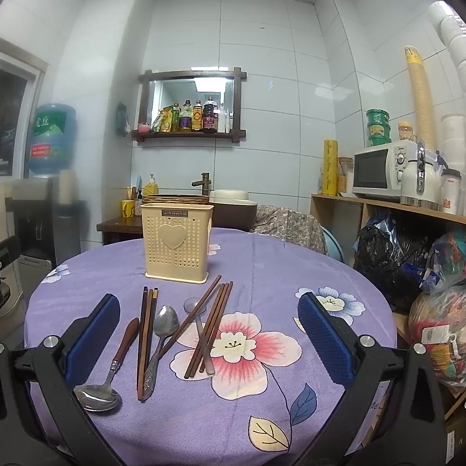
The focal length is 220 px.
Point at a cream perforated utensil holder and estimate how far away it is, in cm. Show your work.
Pixel: (177, 243)
Opposite edges: (144, 241), (208, 244)
Apparent size = √((208 − 144)² + (244 − 241)²) = 64 px
Actual size ≈ 13.1 cm
Depth = focal length × actual size ÷ apparent size = 220 × 13.1 ÷ 64 = 45.0 cm
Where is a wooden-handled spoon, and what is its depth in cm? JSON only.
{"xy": [112, 369], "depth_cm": 19.4}
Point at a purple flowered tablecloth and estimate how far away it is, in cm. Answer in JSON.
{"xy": [244, 412], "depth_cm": 15.3}
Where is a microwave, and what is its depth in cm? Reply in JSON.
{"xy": [380, 172], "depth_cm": 75.0}
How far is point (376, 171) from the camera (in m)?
0.782
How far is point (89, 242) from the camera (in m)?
1.149
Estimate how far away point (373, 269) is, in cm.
63.0
